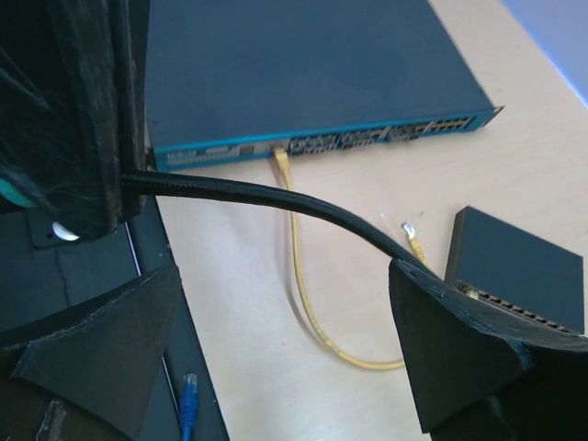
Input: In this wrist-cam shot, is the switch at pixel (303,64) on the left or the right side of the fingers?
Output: right
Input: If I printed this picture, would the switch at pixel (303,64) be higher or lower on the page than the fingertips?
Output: higher
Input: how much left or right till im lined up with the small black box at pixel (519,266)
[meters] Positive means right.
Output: 0.26
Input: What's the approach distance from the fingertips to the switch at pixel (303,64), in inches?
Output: 14
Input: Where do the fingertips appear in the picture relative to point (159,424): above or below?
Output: above
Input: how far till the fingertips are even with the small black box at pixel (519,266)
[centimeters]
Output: 14
